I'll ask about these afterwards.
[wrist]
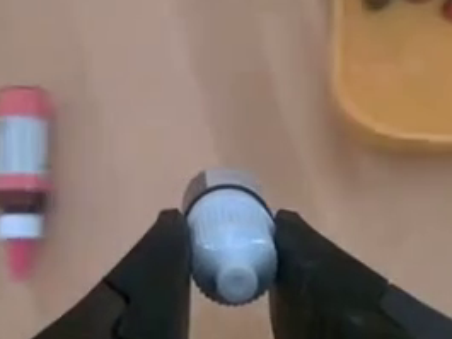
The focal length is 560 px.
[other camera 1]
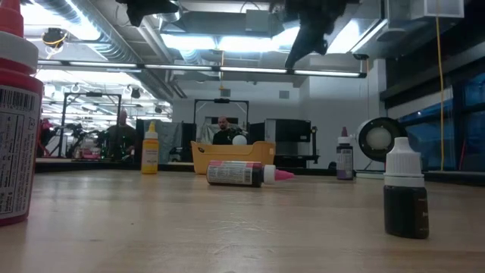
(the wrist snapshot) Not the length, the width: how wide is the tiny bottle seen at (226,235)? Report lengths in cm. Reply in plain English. That'd be about 1.4 centimetres.
